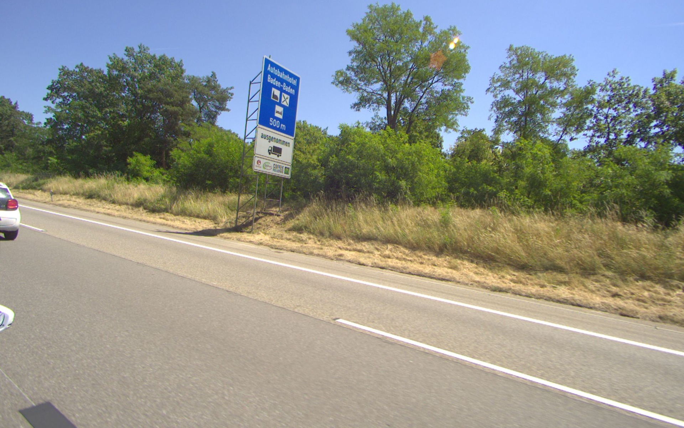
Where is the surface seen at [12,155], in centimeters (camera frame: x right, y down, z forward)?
(-6325, -1247, 6716)

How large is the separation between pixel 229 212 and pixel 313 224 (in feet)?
23.1

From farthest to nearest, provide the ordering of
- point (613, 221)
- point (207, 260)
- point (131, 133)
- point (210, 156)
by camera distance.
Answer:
point (131, 133) → point (210, 156) → point (613, 221) → point (207, 260)

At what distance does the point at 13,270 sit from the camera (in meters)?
6.10

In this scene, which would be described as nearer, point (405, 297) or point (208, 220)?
point (405, 297)

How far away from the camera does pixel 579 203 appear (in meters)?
15.6

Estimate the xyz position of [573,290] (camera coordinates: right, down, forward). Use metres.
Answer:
(7.23, 2.01, 11.06)

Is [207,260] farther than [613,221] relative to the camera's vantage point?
No

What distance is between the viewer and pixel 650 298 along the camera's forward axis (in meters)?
10.2

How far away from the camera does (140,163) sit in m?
33.0

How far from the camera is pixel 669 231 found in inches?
498

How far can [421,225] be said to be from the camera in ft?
51.9

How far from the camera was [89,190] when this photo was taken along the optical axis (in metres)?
31.6

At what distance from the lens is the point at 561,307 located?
998 cm

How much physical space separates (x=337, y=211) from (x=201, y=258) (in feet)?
31.1

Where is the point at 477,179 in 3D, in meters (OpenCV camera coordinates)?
(7.30, -2.30, 19.11)

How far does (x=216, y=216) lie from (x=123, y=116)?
3256cm

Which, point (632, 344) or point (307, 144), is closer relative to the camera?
point (632, 344)

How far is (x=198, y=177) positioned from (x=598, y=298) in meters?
27.7

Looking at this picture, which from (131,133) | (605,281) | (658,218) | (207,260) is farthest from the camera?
(131,133)

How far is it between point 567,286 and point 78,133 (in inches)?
2437

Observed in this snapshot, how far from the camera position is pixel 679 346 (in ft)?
22.6

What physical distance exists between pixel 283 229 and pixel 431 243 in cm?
819
